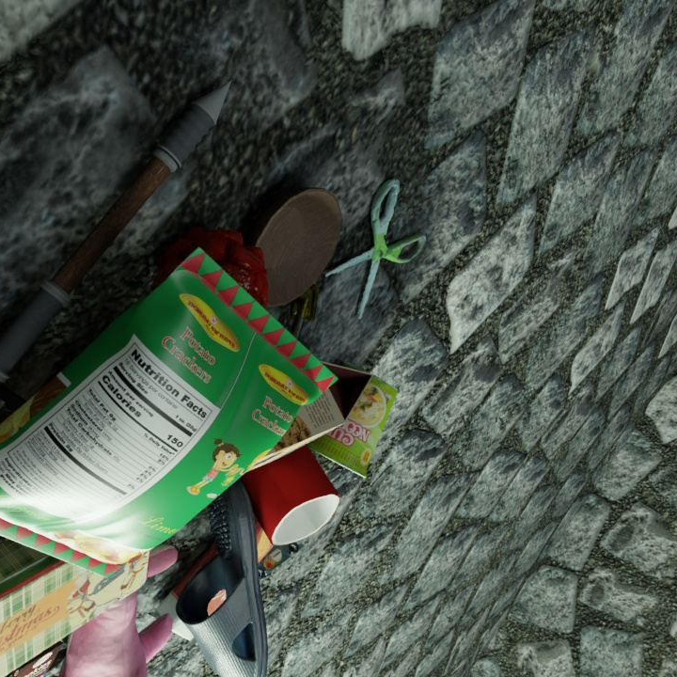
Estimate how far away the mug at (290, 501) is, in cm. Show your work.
Edges: (255, 517), (331, 482)
Real size across the view ≈ 9.0 cm
Size in pixels = √((331 - 255)² + (517 - 482)²) = 84 px
Focal length ≈ 860 px
Distance from the camera = focal length · real size / size in pixels = 860 · 9.0 / 84 = 92.1 cm
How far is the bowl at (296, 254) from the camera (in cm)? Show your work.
Edges: (297, 192), (296, 298)
Real size across the view ≈ 9.6 cm
Size in pixels = √((297 - 296)² + (298 - 192)²) = 106 px
Distance from the camera = focal length · real size / size in pixels = 860 · 9.6 / 106 = 77.9 cm
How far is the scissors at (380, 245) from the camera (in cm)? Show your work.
Edges: (395, 178), (357, 318)
Real size across the view ≈ 15.4 cm
Size in pixels = √((395 - 357)² + (318 - 178)²) = 145 px
Distance from the camera = focal length · real size / size in pixels = 860 · 15.4 / 145 = 91.3 cm
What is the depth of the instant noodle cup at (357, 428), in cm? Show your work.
Edges: (379, 379), (335, 462)
Real size across the view ≈ 10.9 cm
Size in pixels = √((379 - 335)² + (462 - 379)²) = 94 px
Distance from the camera = focal length · real size / size in pixels = 860 · 10.9 / 94 = 99.7 cm
